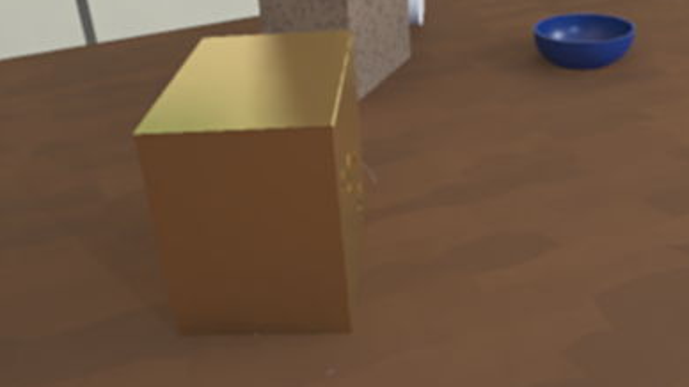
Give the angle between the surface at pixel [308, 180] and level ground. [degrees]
90
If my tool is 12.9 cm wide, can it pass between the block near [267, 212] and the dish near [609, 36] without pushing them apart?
yes
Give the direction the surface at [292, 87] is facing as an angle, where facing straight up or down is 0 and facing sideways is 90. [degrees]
0
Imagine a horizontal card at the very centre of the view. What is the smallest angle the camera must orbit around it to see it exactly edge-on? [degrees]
29
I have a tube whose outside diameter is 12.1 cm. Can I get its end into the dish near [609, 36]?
no
